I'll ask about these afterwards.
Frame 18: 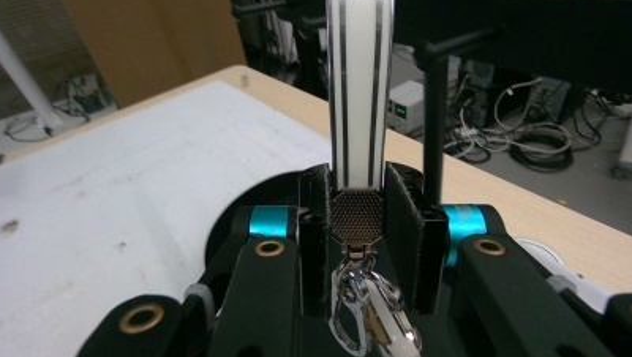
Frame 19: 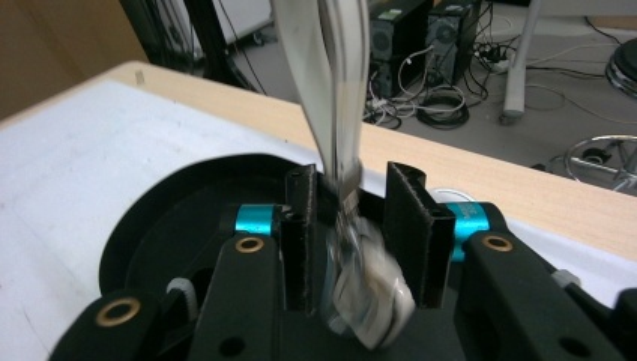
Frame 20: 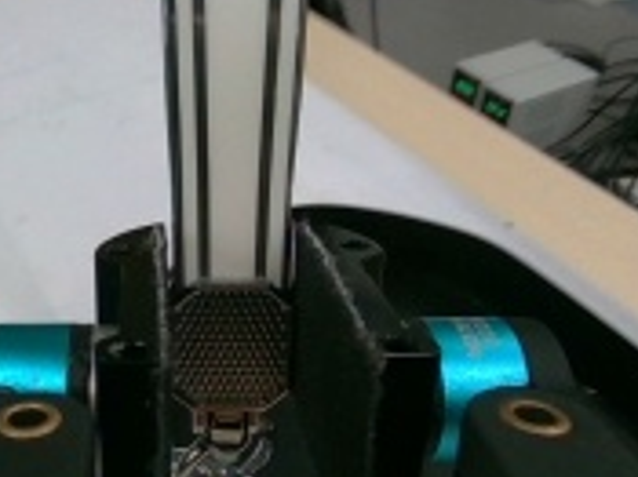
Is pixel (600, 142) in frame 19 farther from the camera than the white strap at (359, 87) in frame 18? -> Yes.
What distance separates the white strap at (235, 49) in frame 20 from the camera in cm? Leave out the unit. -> 8.1
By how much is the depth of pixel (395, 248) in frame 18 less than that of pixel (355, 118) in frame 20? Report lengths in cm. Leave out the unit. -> 36.7
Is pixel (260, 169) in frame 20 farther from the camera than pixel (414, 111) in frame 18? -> No.
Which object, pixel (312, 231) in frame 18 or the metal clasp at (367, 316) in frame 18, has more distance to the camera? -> metal clasp at (367, 316) in frame 18
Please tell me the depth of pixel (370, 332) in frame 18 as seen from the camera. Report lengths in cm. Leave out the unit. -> 9.3
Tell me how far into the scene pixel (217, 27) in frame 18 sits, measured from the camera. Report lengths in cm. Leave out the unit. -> 187.7
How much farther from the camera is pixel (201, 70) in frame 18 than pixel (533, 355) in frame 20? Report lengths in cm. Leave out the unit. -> 185.9
